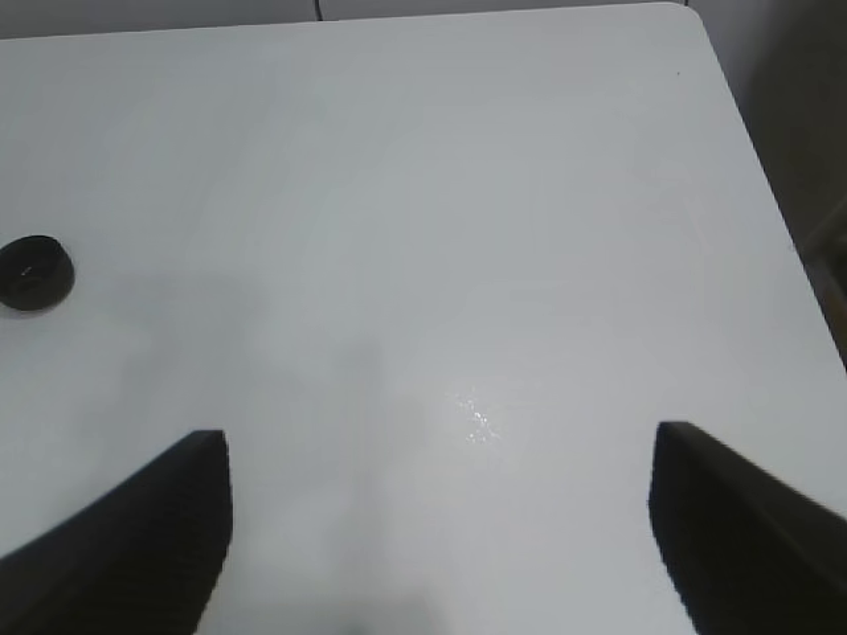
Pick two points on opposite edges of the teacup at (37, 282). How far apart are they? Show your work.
Physical size ≈ 4.9 cm
Edges: (37, 236), (37, 311)
Size in the image = 311 - 236 = 75 px
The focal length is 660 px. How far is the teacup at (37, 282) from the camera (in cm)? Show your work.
Depth = focal length · physical size / size in the image = 660 · 4.9 / 75 = 43.1 cm
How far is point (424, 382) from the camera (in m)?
0.393
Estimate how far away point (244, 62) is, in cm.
56.5
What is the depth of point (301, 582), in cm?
33.2
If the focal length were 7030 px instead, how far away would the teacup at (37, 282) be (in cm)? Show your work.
Depth = focal length · physical size / size in the image = 7030 · 4.9 / 75 = 459.3 cm
